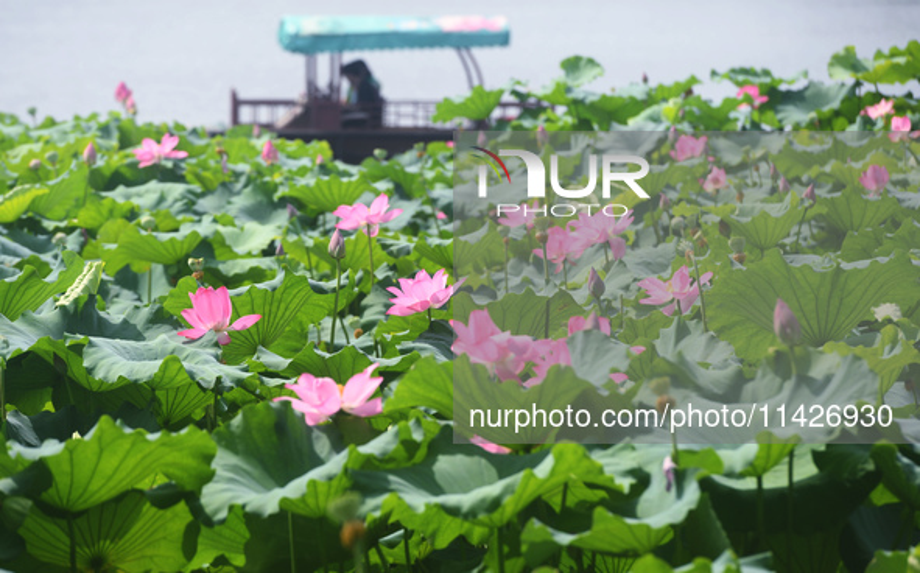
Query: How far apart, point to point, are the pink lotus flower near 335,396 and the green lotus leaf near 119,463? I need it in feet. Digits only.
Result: 1.5
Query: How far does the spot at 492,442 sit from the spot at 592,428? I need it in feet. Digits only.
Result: 0.7
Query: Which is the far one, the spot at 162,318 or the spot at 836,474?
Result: spot at 162,318
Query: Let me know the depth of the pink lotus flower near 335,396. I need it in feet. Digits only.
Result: 9.1
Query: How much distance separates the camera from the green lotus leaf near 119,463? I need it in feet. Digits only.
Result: 8.8
